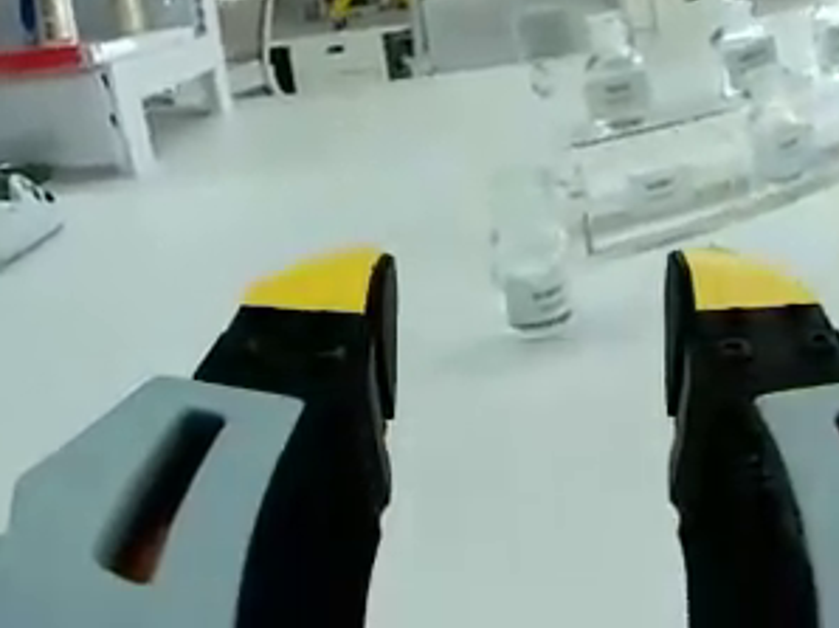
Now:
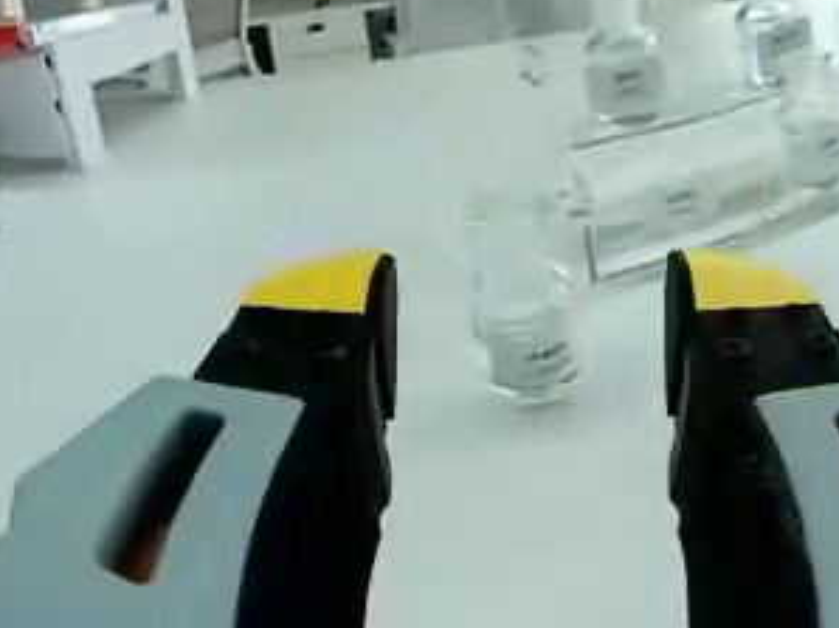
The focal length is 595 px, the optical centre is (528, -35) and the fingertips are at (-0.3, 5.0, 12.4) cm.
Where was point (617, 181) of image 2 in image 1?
[609, 177]
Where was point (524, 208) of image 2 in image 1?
[536, 183]
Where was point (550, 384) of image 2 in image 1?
[550, 322]
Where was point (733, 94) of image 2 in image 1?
[707, 104]
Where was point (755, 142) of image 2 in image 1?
[727, 145]
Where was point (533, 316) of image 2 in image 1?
[540, 266]
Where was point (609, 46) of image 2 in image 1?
[604, 64]
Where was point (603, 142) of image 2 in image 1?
[598, 142]
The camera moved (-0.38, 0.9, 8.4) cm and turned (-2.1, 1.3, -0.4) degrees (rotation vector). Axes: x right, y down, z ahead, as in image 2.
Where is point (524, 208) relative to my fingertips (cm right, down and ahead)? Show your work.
Match in image 1: (536, 183)
Lens distortion: small
Without the rotation = (536, 183) rotated by (2.1, -1.3, 0.4) degrees = (521, 159)
Disparity in y = 159 - 208 = -49 px
Pixels from centre = 159 - (-35) = 194 px
Depth = (focal length * move down - pixels from centre * move ahead) / disparity = (595 * 0.9 - 194 * 8.4) / (-49) = (535.5 - 1629.6) / (-49) = -1094.1 / (-49) = 22.3 cm
Right of the camera ~ -0.1 cm
Down from the camera ~ 9.6 cm
Offset = (right, down, depth) - fingertips = (-0.1, 9.6, 22.3) - (-0.3, 5.0, 12.4) = (0.2, 4.6, 9.9) cm
Between the fingers? no
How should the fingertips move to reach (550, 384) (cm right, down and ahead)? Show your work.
Match in image 1: (550, 322)
Lens distortion: too large to triangulate
Depth ~ 20.1 cm
Right of the camera ~ 0.9 cm
Down from the camera ~ 17.3 cm
Offset = (right, down, depth) - fingertips = (0.9, 17.3, 20.1) - (-0.3, 5.0, 12.4) = (1.2, 12.3, 7.7) cm
Between the fingers? no
